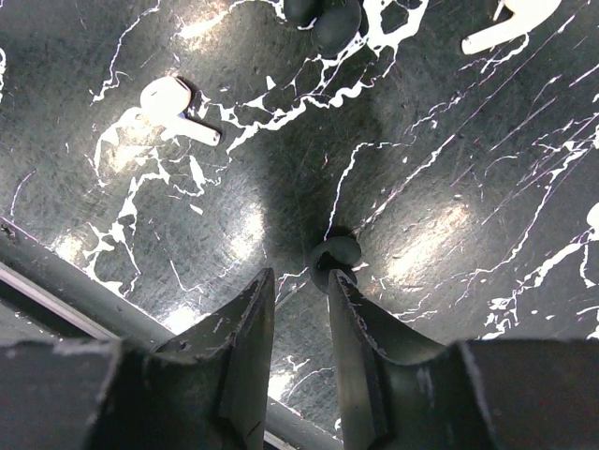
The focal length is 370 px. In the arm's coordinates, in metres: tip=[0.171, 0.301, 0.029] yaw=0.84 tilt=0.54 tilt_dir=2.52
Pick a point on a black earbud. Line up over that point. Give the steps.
Black earbud: at (335, 258)
Spot straight below the gripper: (302, 257)
Error right in the image: about 0.015 m
Error up in the image: about 0.003 m
Image right, in the arm's axes = (cos(yaw), sin(yaw)) = (cos(0.84), sin(0.84)) = (0.667, 0.745)
Image up, in the arm's axes = (-sin(yaw), cos(yaw)) = (-0.745, 0.667)
Move = error right * image right + error up * image up = 0.015 * (0.667, 0.745) + 0.003 * (-0.745, 0.667) = (0.008, 0.013) m
Target = tip + move = (0.171, 0.301) + (0.008, 0.013) = (0.179, 0.314) m
Length of the move = sqrt(0.008^2 + 0.013^2) = 0.015 m
Lined up already (within 0.02 m)? 0.015 < 0.02, so yes
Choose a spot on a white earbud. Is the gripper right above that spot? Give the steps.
White earbud: at (173, 101)
Spot straight below the gripper: (302, 257)
Error right in the image: about -0.047 m
Error up in the image: about 0.068 m
Image right, in the arm's axes = (cos(yaw), sin(yaw)) = (cos(0.84), sin(0.84)) = (0.667, 0.745)
Image up, in the arm's axes = (-sin(yaw), cos(yaw)) = (-0.745, 0.667)
Move = error right * image right + error up * image up = -0.047 * (0.667, 0.745) + 0.068 * (-0.745, 0.667) = (-0.082, 0.010) m
Target = tip + move = (0.171, 0.301) + (-0.082, 0.010) = (0.089, 0.311) m
Length of the move = sqrt((-0.082)^2 + 0.010^2) = 0.083 m
Lined up (within 0.02 m)? 0.083 >= 0.02, so no
